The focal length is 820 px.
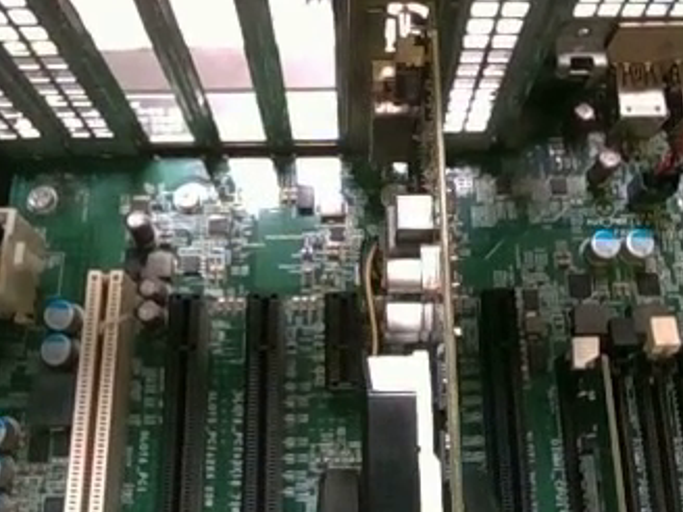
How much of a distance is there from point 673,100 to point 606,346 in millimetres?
75

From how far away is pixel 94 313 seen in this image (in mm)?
210

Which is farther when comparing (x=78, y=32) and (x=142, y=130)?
(x=142, y=130)

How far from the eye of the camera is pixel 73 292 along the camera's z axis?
22.3 cm

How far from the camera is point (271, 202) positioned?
231mm

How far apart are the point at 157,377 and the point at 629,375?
12.1 cm

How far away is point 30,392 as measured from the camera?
0.704ft

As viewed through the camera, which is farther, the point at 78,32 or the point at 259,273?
the point at 259,273

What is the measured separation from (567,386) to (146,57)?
0.436ft

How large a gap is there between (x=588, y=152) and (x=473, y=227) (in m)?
0.041

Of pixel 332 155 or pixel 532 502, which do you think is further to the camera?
pixel 332 155

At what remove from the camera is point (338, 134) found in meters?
0.226

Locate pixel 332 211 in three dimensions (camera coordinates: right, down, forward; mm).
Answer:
(-3, -13, 229)

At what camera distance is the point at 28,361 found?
21.7 centimetres

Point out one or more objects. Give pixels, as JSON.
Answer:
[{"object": "gpu", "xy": [400, 479]}]

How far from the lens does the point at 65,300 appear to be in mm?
222

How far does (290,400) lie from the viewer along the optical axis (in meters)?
0.215

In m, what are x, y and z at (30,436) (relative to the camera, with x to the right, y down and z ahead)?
(-0.079, 0.045, 0.212)
